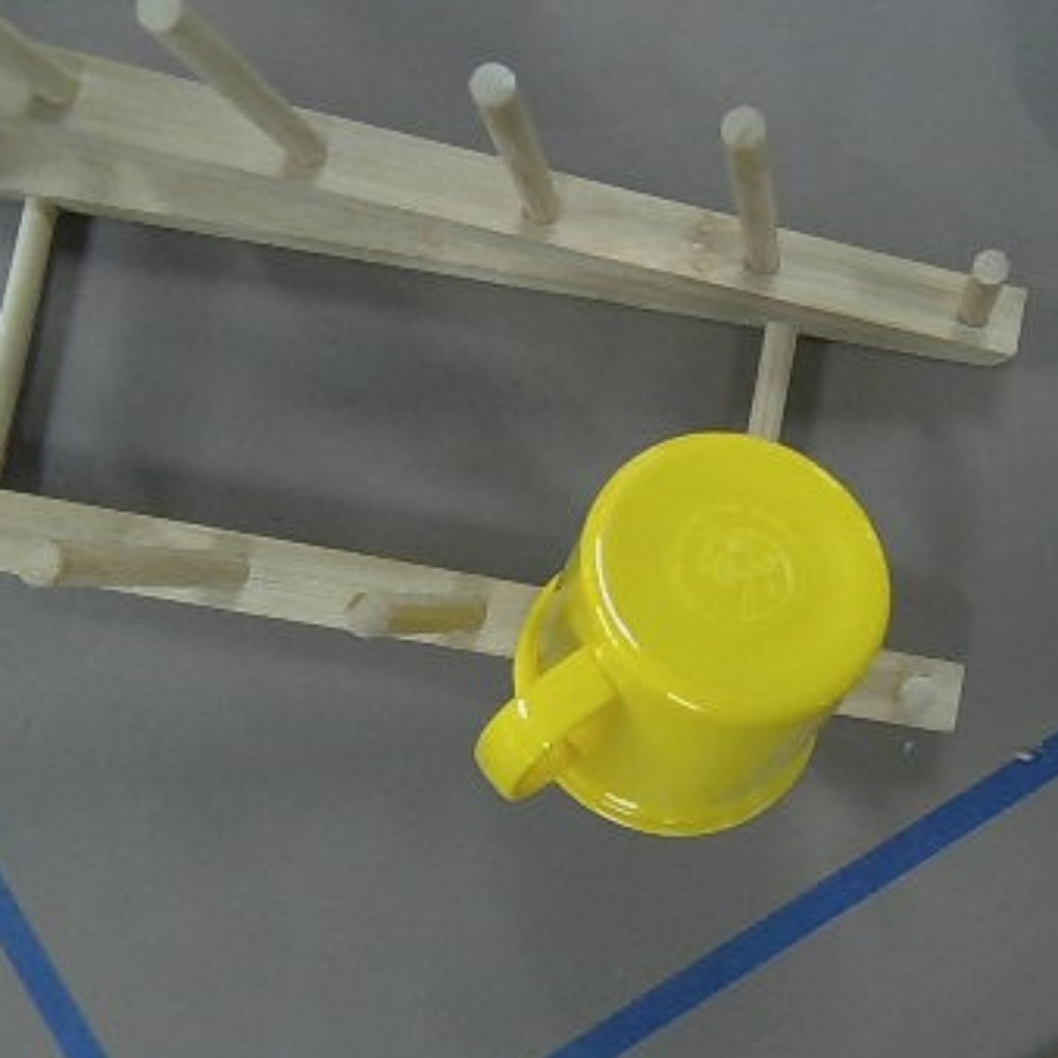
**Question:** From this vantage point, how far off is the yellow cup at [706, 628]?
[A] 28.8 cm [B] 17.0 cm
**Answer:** [A]

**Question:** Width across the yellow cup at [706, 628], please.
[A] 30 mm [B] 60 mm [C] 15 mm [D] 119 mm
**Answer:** [B]

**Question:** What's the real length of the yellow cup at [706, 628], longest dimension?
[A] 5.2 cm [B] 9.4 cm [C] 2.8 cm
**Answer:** [B]

